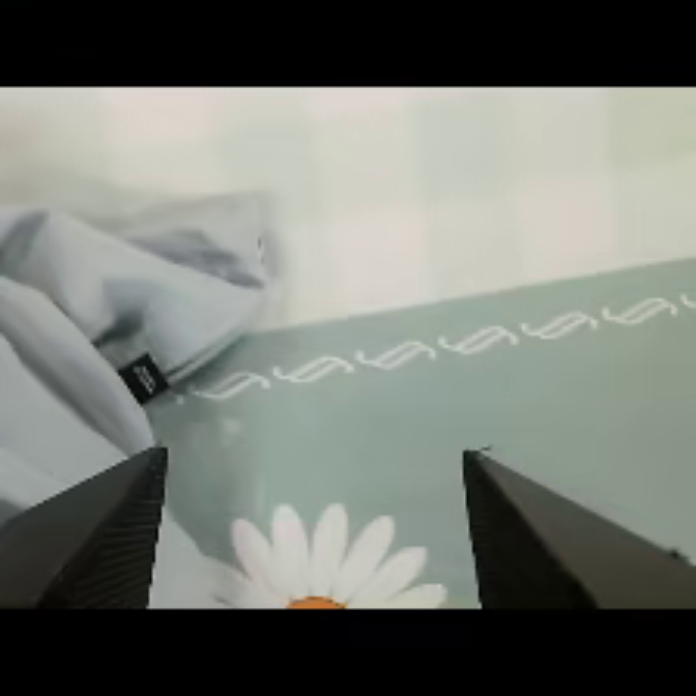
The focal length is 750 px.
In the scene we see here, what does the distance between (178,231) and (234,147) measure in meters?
0.039

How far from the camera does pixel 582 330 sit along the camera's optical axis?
31.3cm

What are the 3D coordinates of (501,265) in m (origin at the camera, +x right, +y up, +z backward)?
(0.073, 0.039, -0.307)

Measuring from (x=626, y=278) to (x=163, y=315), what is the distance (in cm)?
19.1

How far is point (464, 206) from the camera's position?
30.2 cm

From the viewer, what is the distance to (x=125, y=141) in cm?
28.7

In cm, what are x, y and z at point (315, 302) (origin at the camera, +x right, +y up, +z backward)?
(-0.4, 2.3, -30.3)

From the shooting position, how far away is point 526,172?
30.3cm

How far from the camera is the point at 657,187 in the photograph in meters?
0.308

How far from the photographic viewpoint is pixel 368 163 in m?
0.297

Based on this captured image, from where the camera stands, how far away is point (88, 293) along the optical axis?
29.3 centimetres

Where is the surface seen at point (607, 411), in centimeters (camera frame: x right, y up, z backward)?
(12.1, -2.2, -31.8)

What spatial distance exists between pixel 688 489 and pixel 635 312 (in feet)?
0.269

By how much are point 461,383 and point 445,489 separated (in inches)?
1.79

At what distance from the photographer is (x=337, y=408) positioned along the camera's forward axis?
0.309 metres

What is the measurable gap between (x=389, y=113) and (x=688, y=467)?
19.8cm

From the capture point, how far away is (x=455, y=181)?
0.301 m

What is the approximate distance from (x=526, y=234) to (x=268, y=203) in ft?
0.348
